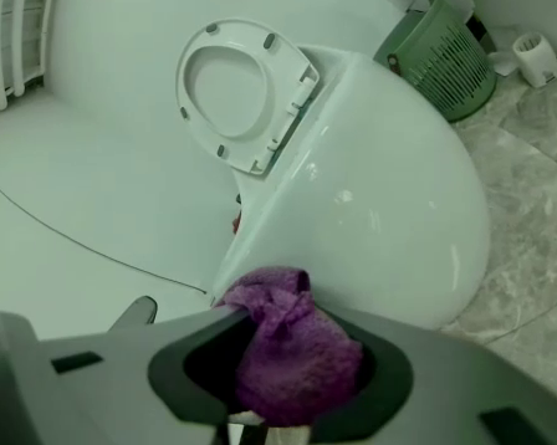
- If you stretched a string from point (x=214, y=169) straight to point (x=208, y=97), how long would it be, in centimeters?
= 58.1
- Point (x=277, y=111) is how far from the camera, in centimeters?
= 40.4
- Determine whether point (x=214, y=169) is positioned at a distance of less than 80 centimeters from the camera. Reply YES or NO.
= NO.
